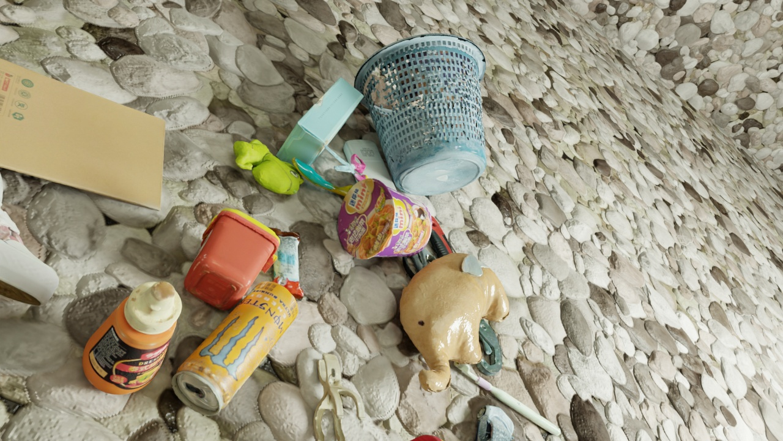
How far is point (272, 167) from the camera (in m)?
0.750
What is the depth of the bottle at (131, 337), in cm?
47.8
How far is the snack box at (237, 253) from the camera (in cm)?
61.0
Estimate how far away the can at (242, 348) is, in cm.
57.7
